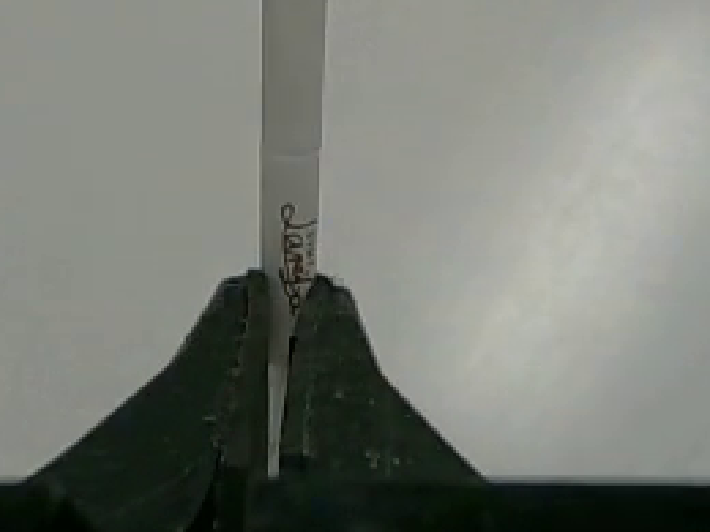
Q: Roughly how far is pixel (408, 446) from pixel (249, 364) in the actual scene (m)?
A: 0.027
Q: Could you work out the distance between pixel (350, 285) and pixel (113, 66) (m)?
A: 0.140
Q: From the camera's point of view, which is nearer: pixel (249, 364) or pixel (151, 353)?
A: pixel (249, 364)
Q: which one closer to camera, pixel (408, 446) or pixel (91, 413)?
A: pixel (408, 446)
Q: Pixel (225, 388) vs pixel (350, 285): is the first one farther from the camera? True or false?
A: false
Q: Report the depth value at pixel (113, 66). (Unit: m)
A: 0.452
